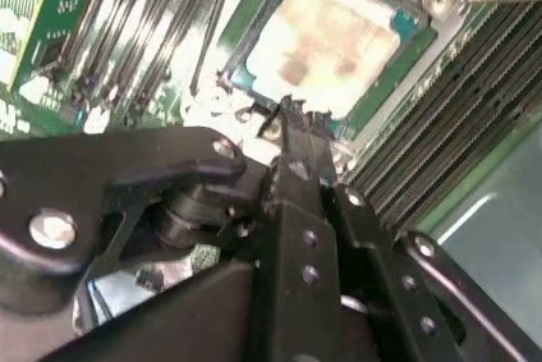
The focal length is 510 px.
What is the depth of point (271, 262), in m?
0.08
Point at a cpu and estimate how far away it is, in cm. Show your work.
Pixel: (329, 40)
Edge pixels: (271, 14), (373, 82)
Apparent size = √((373 − 271)² + (82 − 14)²) = 123 px
True size ≈ 4.3 cm
Depth = focal length × true size ÷ apparent size = 510 × 4.3 ÷ 123 = 17.8 cm
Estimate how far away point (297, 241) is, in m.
0.09
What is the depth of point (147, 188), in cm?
9.5
